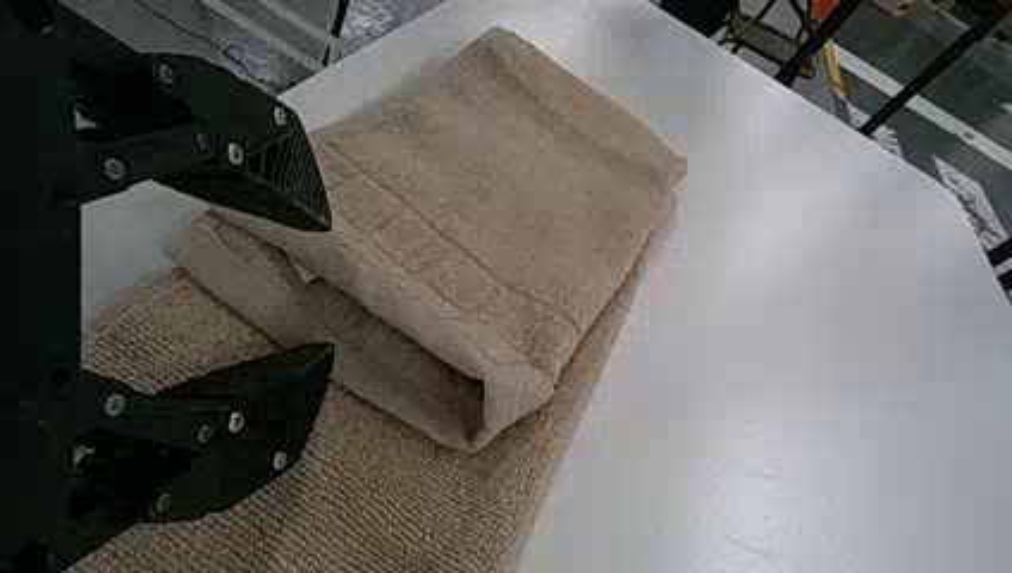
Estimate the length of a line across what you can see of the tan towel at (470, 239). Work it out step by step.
Actual span ≈ 17.5 cm
Edge pixels: (315, 131), (591, 323)
Apparent span = sqrt((591 - 315)^2 + (323 - 131)^2) = 336 px
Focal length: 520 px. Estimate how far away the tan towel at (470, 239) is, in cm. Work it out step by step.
Depth = focal length * actual span / apparent span = 520 * 17.5 / 336 = 27.1 cm
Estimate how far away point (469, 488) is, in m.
0.190
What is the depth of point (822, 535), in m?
0.248
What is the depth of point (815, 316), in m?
0.359
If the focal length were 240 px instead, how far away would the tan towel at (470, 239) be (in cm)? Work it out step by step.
Depth = focal length * actual span / apparent span = 240 * 17.5 / 336 = 12.5 cm
